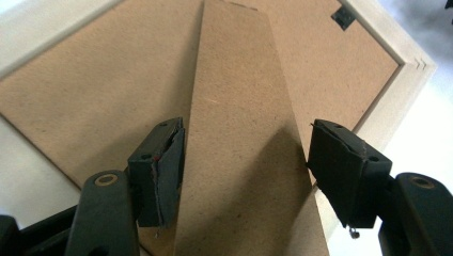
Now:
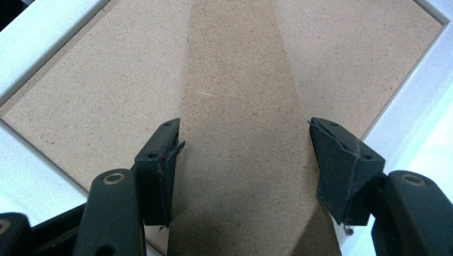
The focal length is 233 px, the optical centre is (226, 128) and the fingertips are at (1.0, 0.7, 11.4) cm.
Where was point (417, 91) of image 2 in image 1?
[383, 115]
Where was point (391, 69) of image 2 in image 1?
[363, 96]
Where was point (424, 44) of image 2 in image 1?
[386, 78]
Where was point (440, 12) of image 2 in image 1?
[399, 55]
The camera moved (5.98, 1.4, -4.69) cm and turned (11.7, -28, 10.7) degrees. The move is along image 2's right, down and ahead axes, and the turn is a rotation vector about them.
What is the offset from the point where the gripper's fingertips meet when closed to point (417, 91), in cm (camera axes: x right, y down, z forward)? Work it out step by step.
Same point in image 1: (383, 115)
Lens distortion: small
Corrected for the turn = (383, 115) rotated by (-11.7, 28, -10.7) degrees = (654, 105)
Shift in x = 654 - 417 = 237 px
Pixels from centre = 654 - 226 = 428 px
Depth = (focal length × move right - pixels from centre × move ahead) / shift = (233 × 5.98 - 428 × (-4.69)) / 237 = (1393.34 - (-2007.32)) / 237 = 3400.66 / 237 = 14.3 cm
Right of the camera ≈ 11.9 cm
Down from the camera ≈ -2.3 cm
From the fingertips = (right, down, depth) - fingertips = (11.9, -2.3, 14.3) - (1.0, 0.7, 11.4) = (10.9, -3.0, 2.9) cm
Between the fingers? no
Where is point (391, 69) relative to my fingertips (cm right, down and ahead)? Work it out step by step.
Same point in image 1: (363, 96)
Lens distortion: small
Corrected for the turn = (363, 96) rotated by (-11.7, 28, -10.7) degrees = (584, 86)
Shift in x = 584 - 391 = 193 px
Pixels from centre = 584 - 226 = 358 px
Depth = (focal length × move right - pixels from centre × move ahead) / shift = (233 × 5.98 - 358 × (-4.69)) / 193 = (1393.34 - (-1679.02)) / 193 = 3072.36 / 193 = 15.9 cm
Right of the camera = (x - centre x) × depth / focal length = (391 - 226) × 15.9 / 233 = 11.3 cm
Down from the camera = (y - centre y) × depth / focal length = (69 - 128) × 15.9 / 233 = -4.0 cm
From the fingertips = (right, down, depth) - fingertips = (11.3, -4.0, 15.9) - (1.0, 0.7, 11.4) = (10.3, -4.7, 4.5) cm
Between the fingers? no
